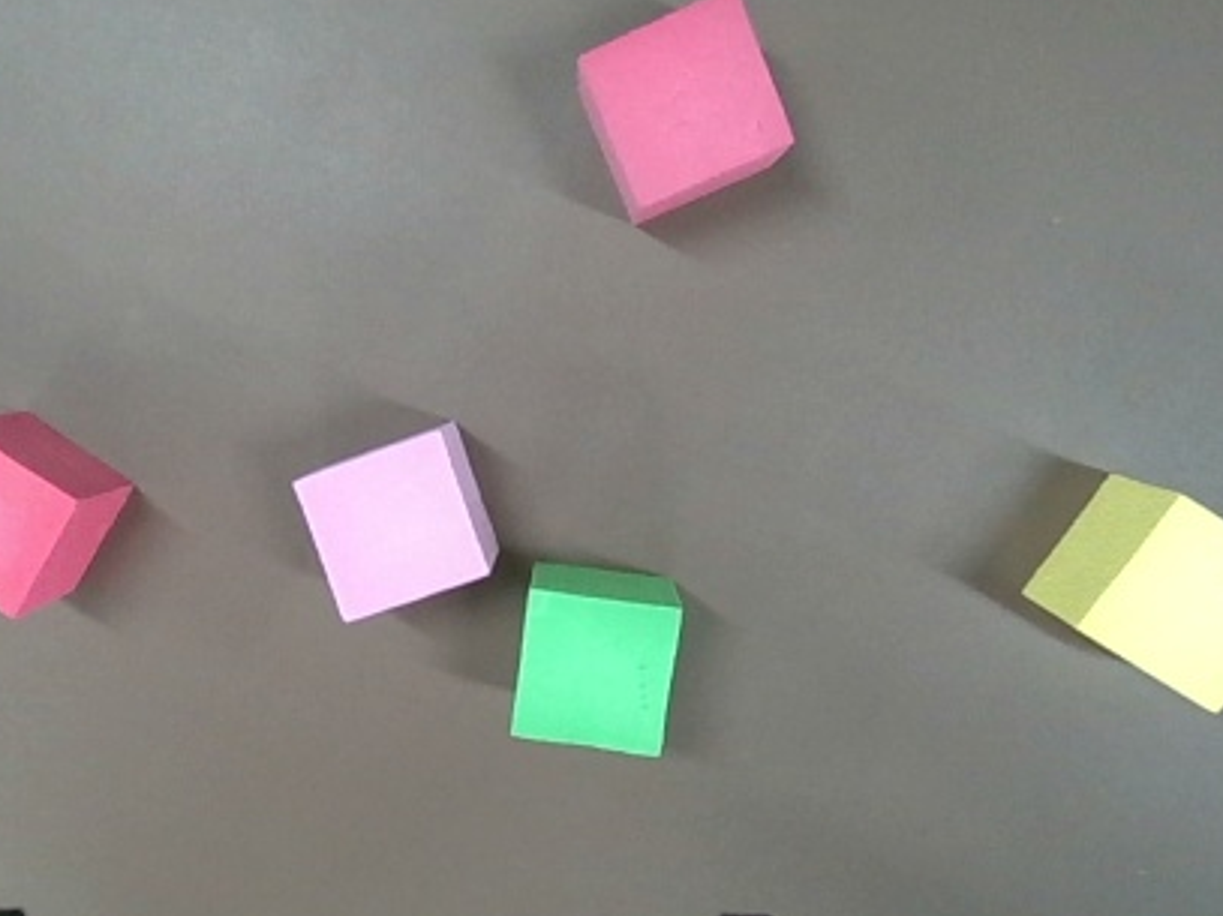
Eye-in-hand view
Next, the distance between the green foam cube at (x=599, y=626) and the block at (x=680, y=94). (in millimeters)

Looks like 199 millimeters.

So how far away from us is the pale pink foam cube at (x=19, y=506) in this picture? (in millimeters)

About 477 millimeters.

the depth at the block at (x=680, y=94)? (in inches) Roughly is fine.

16 inches from the camera.

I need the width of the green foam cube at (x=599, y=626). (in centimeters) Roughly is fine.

It's about 6 centimeters across.

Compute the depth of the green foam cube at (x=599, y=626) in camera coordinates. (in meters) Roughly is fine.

Depth: 0.45 meters.

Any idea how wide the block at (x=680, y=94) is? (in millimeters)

63 millimeters wide.

